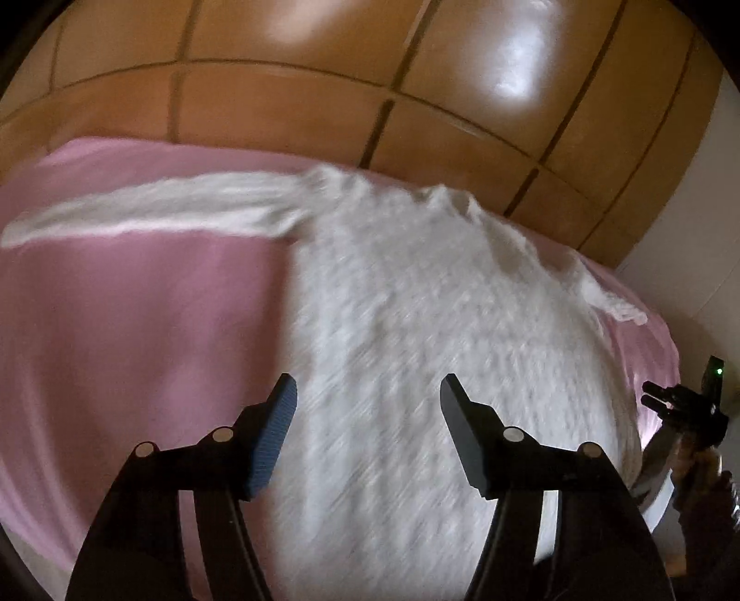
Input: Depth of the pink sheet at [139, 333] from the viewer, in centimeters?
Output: ~15.0cm
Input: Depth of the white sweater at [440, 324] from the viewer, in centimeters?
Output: ~22.5cm
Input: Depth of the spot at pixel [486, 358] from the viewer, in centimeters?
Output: ~21.6cm
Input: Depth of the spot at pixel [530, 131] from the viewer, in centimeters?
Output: ~44.7cm
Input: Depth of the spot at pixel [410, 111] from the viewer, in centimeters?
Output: ~42.2cm
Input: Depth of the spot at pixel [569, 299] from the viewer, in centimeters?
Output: ~36.3cm
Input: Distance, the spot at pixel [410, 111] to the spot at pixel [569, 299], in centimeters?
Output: ~41.9cm
